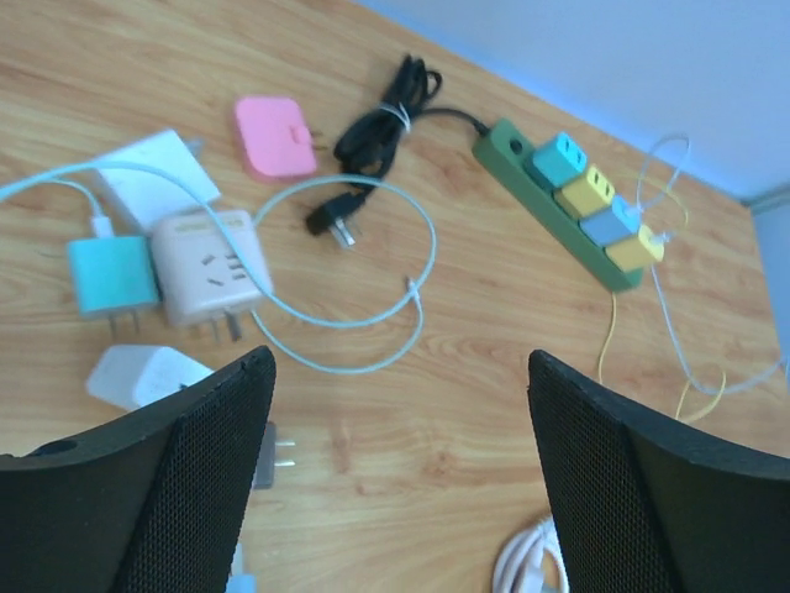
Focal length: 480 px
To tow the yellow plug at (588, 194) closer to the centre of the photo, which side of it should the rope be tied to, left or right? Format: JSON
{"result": "left"}
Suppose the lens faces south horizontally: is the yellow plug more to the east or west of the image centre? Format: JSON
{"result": "west"}
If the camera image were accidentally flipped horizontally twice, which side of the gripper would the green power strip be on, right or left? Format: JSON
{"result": "right"}
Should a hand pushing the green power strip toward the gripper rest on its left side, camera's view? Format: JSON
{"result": "no"}
